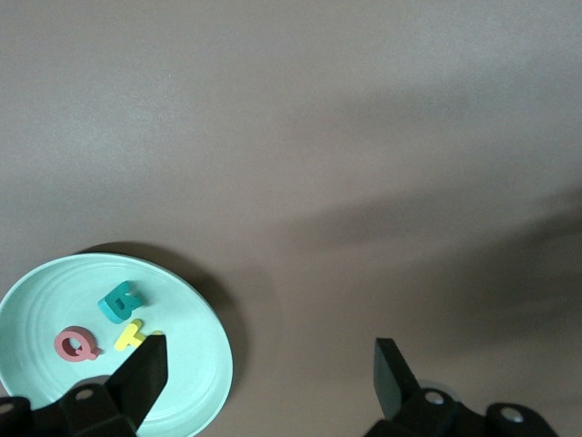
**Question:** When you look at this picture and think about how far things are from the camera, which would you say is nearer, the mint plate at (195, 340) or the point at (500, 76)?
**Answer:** the point at (500, 76)

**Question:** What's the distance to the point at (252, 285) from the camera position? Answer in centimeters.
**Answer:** It's roughly 30.5 cm from the lens.

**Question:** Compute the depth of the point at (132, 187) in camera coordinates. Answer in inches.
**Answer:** Roughly 11.0 in from the viewpoint.

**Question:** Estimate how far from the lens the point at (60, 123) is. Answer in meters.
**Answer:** Roughly 0.265 m.

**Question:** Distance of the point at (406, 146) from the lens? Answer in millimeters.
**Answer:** It's 274 mm away.

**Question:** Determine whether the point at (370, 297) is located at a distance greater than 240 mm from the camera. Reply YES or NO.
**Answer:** YES

